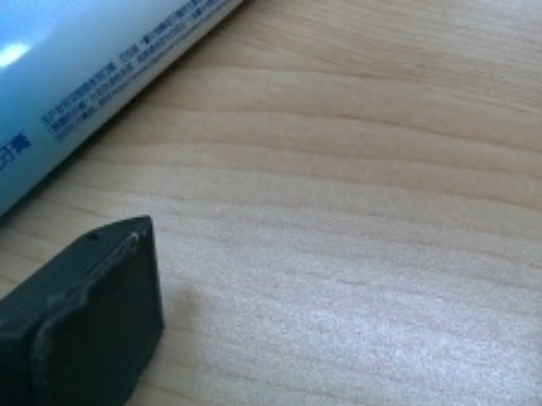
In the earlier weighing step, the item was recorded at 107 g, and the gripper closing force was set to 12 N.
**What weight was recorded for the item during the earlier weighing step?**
The recorded weight of the item was 107 g.

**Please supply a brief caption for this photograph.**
Blue printed item on a wooden surface

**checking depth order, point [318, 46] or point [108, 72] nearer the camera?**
point [108, 72]

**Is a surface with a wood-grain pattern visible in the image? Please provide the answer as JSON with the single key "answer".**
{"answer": "yes"}

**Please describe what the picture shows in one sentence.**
A black gripper finger appears at the lower left above a light wood-grain surface, with a shiny blue and white item bearing printed text in the upper left corner.

